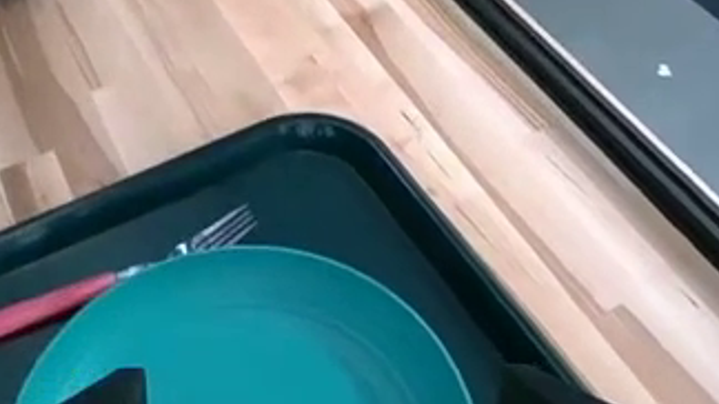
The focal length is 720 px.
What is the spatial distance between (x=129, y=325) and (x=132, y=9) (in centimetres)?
33.9

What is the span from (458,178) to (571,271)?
0.10m

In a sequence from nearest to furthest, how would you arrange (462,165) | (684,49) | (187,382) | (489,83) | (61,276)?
(187,382)
(61,276)
(462,165)
(489,83)
(684,49)

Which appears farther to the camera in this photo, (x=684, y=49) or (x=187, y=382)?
(x=684, y=49)

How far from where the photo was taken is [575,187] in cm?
53.9

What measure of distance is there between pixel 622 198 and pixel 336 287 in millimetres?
229

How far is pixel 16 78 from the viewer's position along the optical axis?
1.900 ft

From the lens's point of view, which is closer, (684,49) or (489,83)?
(489,83)

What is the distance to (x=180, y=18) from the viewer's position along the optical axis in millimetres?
633

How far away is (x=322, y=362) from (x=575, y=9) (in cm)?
183.4

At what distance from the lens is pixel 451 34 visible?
635 mm

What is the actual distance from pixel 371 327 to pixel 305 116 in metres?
0.18

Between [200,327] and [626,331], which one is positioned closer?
[200,327]

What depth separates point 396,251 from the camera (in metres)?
0.49

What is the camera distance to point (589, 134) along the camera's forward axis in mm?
569

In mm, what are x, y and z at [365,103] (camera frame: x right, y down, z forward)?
(2, -76, 581)

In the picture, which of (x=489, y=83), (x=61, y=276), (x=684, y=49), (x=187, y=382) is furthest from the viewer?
(x=684, y=49)

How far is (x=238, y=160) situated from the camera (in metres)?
0.52

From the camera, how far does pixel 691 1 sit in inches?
82.75

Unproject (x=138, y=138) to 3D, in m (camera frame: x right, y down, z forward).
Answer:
(-0.170, -0.049, 0.545)

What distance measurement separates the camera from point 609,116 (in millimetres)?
564

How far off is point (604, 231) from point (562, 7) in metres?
1.67

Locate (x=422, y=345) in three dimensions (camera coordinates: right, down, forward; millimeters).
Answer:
(35, 82, 412)
